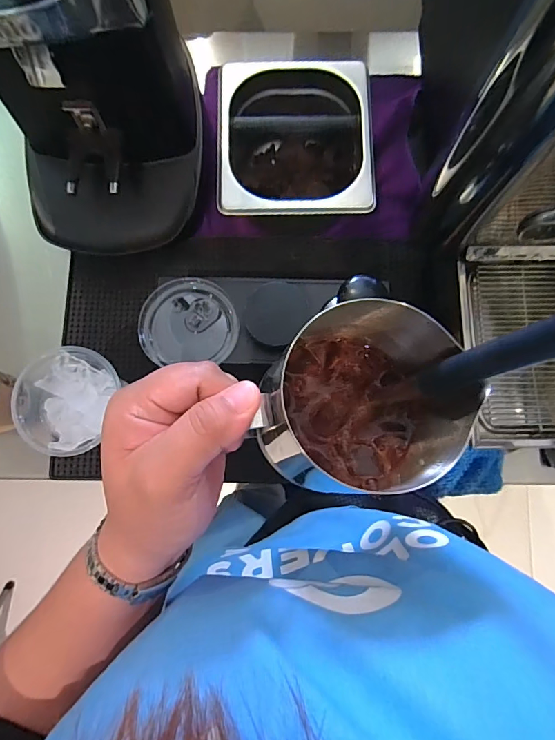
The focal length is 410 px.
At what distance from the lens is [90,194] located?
18.42 inches

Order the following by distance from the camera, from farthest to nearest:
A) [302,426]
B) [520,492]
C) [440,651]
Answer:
1. [520,492]
2. [302,426]
3. [440,651]

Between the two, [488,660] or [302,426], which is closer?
[488,660]

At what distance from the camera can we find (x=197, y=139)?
1.589ft

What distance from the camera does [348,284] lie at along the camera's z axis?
35.8 cm

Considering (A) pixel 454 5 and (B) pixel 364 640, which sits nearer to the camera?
(B) pixel 364 640

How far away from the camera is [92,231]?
0.469 metres

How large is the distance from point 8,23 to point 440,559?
469mm

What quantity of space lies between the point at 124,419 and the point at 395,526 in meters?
0.203

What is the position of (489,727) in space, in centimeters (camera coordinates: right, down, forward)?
(7.3, 12.3, 14.2)

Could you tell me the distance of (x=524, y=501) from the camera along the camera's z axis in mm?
1259

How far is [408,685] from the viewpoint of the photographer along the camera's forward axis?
0.153 meters

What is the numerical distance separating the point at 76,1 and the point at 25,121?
0.169m

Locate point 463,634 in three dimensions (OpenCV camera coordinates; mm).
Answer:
(76, 108, 169)

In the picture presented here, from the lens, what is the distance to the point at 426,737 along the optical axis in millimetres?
141

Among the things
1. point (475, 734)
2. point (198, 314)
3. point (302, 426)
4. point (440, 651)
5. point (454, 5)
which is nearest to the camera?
point (475, 734)

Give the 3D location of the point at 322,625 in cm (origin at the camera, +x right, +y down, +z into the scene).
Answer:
(1.9, 10.8, 17.5)

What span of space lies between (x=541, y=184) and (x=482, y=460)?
0.966 feet

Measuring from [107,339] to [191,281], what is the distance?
0.514 ft

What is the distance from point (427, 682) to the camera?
15.4cm

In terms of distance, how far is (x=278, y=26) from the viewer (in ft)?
2.139

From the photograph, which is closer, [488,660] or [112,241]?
[488,660]

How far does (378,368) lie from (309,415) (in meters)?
0.050
